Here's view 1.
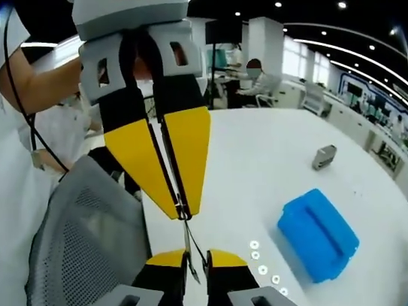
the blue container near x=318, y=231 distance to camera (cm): 24.2
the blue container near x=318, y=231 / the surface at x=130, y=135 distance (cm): 36.9
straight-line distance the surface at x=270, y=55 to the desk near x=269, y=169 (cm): 423.7
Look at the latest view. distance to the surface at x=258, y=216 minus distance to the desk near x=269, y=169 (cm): -12.4
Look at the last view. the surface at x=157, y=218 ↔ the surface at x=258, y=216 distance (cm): 20.1
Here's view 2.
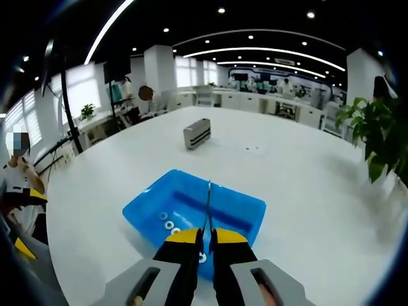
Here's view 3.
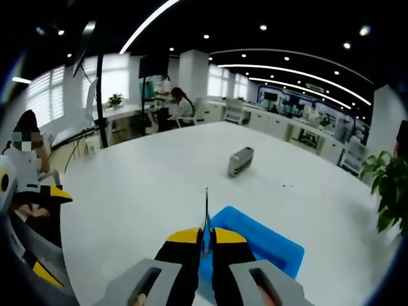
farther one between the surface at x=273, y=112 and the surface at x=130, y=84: surface at x=273, y=112
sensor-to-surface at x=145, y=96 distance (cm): 149.2
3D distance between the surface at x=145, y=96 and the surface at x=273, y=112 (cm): 487.6
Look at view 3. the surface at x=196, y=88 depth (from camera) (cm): 375.5
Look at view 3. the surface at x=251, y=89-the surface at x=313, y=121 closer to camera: surface at x=313, y=121
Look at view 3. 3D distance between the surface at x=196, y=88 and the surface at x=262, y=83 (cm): 366.2
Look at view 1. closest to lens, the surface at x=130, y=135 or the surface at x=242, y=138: surface at x=130, y=135
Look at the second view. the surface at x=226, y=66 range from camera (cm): 517.2
